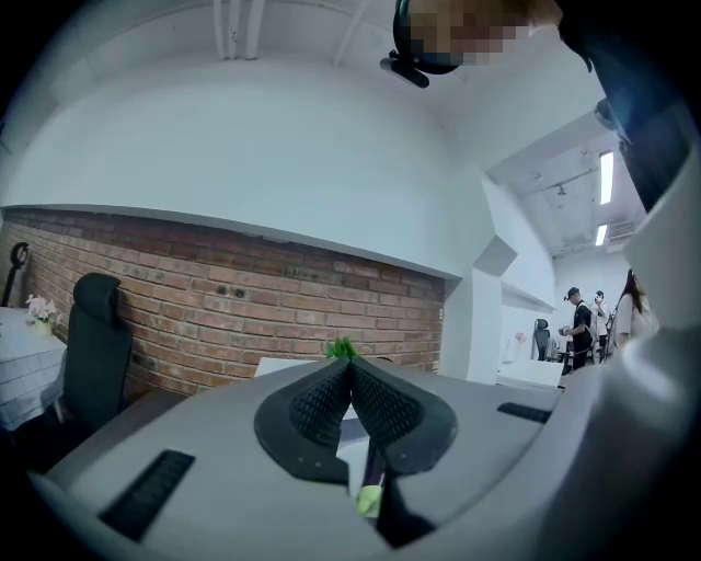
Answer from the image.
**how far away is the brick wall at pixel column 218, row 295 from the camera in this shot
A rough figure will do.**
50 cm

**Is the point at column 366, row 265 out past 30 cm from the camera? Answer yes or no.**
Yes

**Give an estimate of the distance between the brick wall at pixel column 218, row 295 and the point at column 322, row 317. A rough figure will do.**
40 cm

